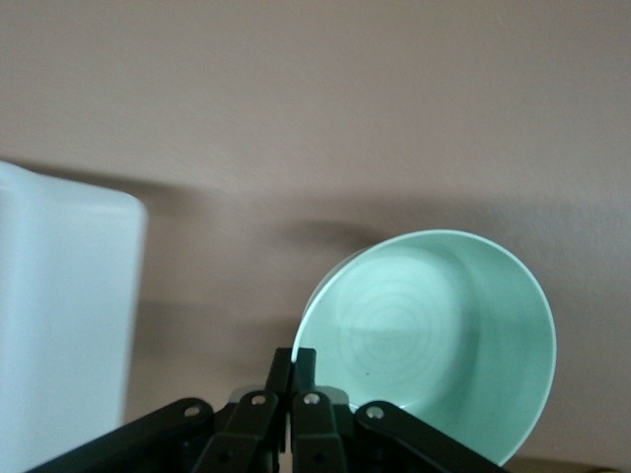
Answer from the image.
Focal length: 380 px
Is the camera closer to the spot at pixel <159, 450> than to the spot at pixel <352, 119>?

Yes.

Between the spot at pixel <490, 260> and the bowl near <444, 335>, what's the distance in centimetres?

5.5

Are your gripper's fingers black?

Yes, they are black

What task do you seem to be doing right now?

Gripping a round container by its rim

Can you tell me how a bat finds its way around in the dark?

Many bats use echolocation, making high-pitched calls and listening for the echoes.

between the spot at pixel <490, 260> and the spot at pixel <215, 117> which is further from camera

spot at pixel <215, 117>

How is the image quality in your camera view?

The image is rather soft and grainy, with dim, uneven lighting and soft shadows.

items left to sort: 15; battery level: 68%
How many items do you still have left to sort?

15 items

